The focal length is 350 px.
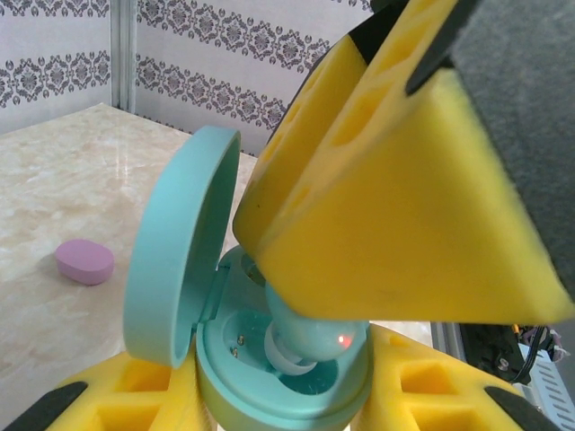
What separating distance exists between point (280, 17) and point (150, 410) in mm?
724

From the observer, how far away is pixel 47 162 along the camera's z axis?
531 millimetres

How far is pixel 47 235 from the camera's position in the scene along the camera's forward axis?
410 millimetres

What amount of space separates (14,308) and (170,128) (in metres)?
0.50

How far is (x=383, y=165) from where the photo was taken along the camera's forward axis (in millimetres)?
41

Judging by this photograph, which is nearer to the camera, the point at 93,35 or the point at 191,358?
the point at 191,358

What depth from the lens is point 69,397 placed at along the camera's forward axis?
0.06m

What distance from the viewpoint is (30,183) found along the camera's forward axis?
481 millimetres

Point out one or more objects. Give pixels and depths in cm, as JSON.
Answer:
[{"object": "closed pink oval case", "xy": [85, 260], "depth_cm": 36.2}, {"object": "marble table", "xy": [54, 180], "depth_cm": 50.0}, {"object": "light-blue earbud", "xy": [314, 341], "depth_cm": 6.9}, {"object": "open teal charging case", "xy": [172, 270], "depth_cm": 6.0}]

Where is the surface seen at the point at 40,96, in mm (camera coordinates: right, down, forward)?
(-431, -219, 626)

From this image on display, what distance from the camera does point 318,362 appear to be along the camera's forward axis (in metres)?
0.08

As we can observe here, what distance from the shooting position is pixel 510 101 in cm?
3.8

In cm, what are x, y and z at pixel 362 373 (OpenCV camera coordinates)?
(1.8, 3.4, 7.8)

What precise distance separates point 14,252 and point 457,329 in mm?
527

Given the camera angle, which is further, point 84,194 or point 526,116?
point 84,194

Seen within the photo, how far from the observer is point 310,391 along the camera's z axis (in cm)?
7.4

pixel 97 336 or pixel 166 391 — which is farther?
pixel 97 336

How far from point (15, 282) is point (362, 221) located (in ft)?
1.36
